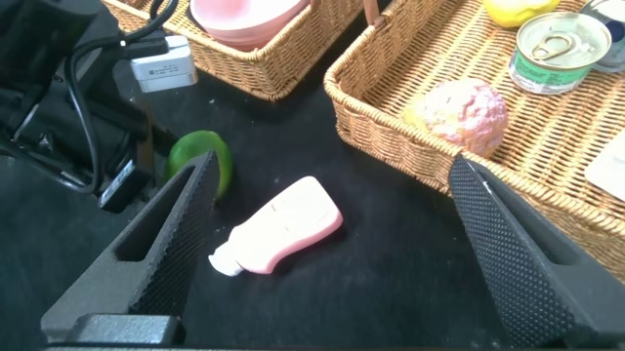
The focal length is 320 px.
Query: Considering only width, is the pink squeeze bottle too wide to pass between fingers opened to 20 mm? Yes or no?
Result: Yes
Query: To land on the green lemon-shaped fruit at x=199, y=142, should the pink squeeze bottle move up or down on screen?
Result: Up
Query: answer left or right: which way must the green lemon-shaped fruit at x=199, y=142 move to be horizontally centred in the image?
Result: Right
